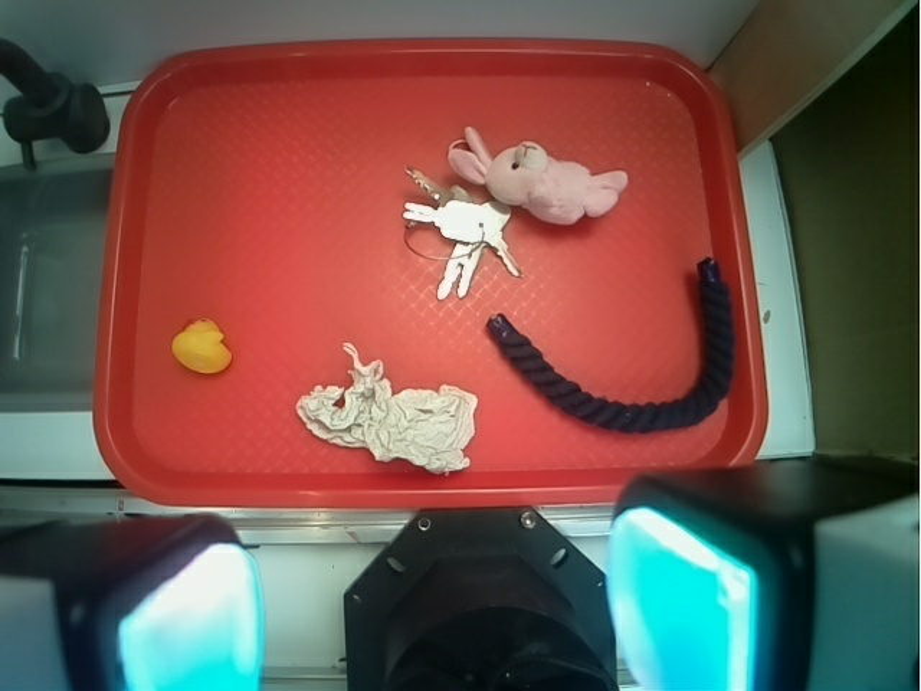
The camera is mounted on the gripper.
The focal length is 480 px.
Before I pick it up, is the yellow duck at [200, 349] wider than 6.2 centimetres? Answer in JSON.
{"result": false}
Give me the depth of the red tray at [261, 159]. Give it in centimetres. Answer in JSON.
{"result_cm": 30.1}
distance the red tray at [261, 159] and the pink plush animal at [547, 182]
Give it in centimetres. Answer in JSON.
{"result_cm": 18.2}
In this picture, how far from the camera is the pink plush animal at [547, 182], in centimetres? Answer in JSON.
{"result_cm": 26.6}
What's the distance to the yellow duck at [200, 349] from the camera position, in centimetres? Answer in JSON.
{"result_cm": 27.1}
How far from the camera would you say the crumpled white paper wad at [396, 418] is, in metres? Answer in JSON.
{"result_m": 0.266}
